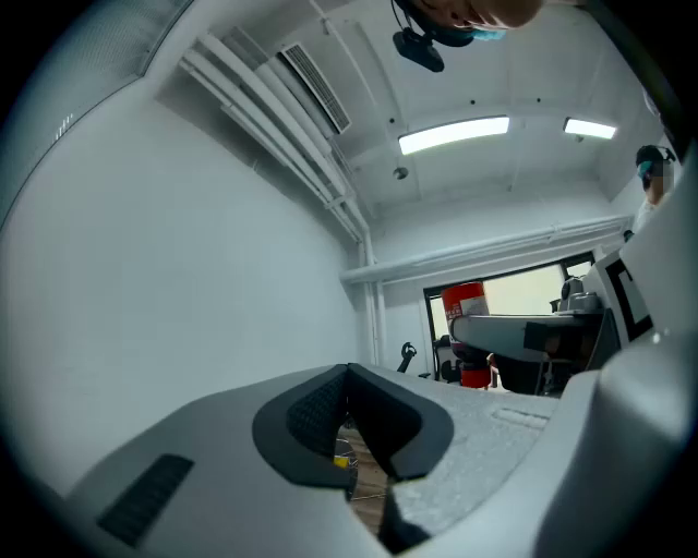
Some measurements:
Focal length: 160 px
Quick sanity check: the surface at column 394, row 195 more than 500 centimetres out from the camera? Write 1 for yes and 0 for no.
0

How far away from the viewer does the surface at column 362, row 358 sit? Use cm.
The camera is 237.3 centimetres from the surface at column 362, row 358.

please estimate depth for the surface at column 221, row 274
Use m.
The camera is 0.894 metres from the surface at column 221, row 274.

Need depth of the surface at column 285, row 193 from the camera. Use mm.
I'd say 1620 millimetres.

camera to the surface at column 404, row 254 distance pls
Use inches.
Approximately 96.0 inches.

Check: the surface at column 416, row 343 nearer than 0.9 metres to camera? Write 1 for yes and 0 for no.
0

